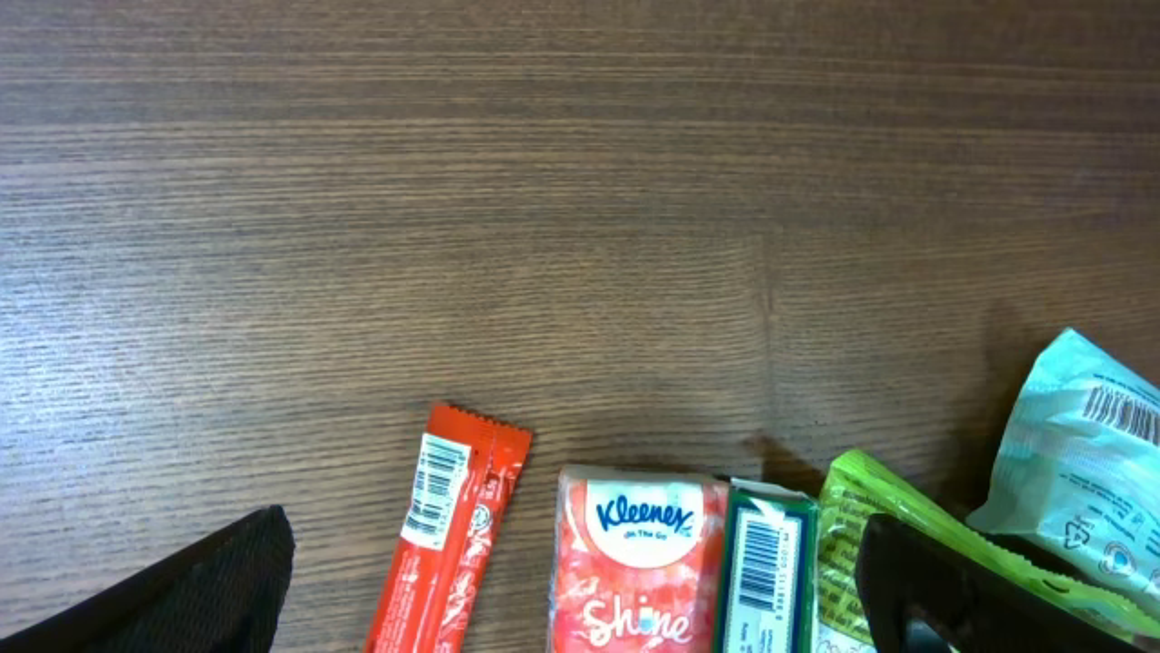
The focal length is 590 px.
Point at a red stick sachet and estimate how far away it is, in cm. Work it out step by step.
Location: (473, 452)
Endpoints: (403, 528), (488, 554)
Apparent size = √((488 − 403)² + (554 − 528)²) = 89 px
Real size ≈ 2.8 cm
Distance = focal length × real size ÷ apparent size = 590 × 2.8 ÷ 89 = 18.6 cm
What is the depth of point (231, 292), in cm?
19.0
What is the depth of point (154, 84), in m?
0.192
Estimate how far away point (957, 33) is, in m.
0.247
